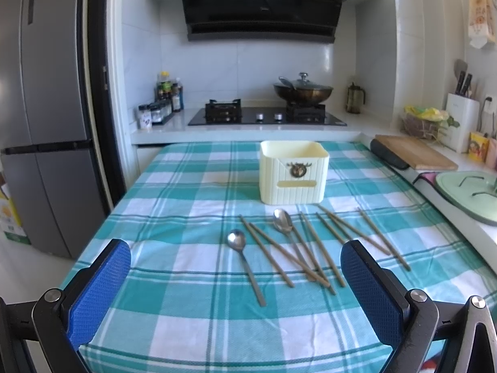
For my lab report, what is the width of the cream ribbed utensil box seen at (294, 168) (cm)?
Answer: About 16.3 cm
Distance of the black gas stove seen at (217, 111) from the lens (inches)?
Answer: About 48.4 in
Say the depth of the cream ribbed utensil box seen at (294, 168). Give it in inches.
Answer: About 22.1 in
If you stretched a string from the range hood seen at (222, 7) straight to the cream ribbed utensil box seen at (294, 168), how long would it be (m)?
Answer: About 1.077 m
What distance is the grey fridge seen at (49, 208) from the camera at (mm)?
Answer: About 1157 mm
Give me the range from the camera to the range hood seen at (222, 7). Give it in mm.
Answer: About 1151 mm
